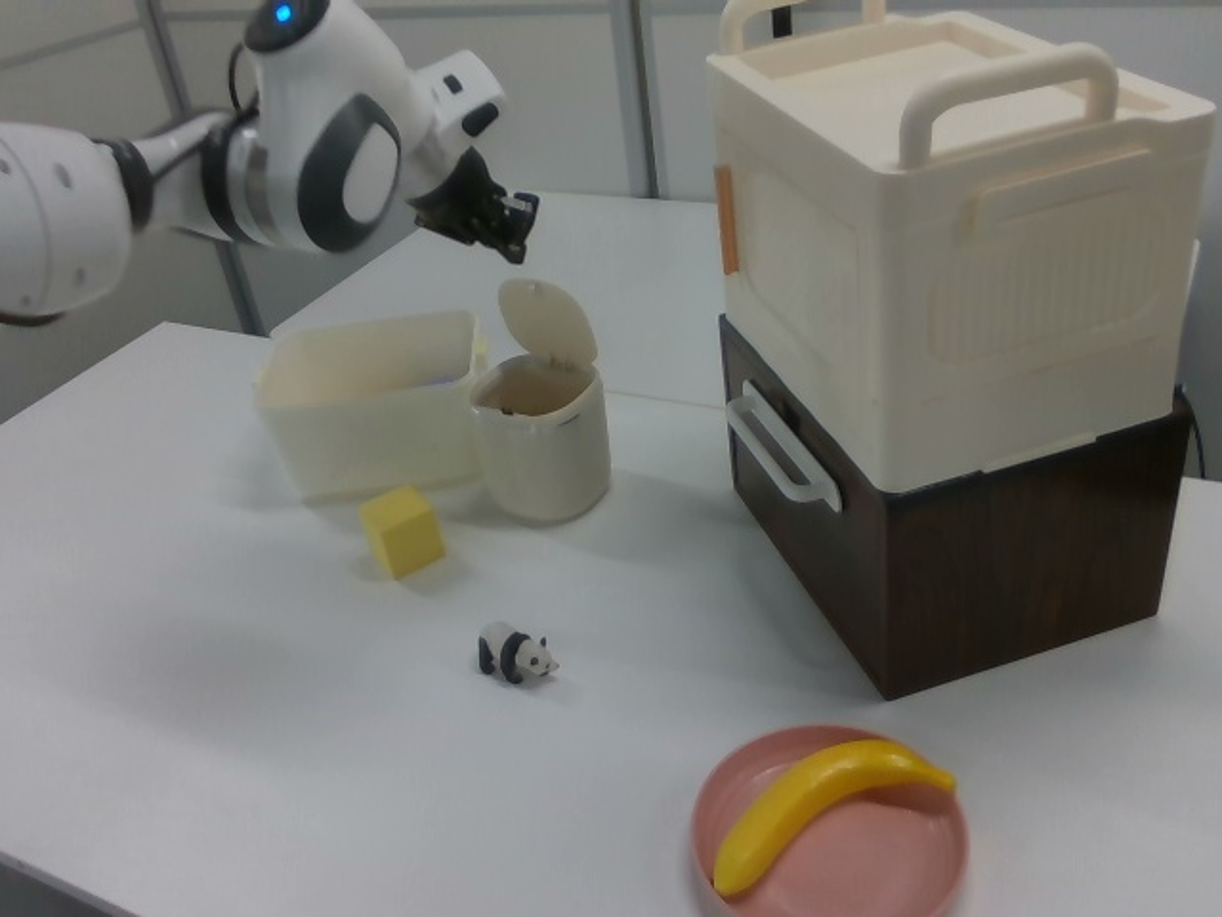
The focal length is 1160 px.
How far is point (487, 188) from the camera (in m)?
0.995
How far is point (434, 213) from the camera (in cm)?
98.4
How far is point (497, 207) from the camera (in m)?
1.010
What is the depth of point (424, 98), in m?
0.897
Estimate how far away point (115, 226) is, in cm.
65.3
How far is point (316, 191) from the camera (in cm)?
80.8
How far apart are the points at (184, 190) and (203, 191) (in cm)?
1.4
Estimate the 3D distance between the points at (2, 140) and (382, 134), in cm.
28.0
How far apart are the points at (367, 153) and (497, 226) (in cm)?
24.1
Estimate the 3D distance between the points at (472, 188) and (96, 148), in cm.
36.7
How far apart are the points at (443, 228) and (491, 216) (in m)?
0.065
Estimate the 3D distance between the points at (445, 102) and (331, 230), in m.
0.165
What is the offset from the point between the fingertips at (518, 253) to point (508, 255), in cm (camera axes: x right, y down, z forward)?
-0.8, 0.5, -1.8
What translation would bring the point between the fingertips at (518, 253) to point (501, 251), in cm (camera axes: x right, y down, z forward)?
-1.4, 0.2, -2.4
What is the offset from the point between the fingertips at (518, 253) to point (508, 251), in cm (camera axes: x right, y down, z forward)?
-0.7, 0.3, -2.7
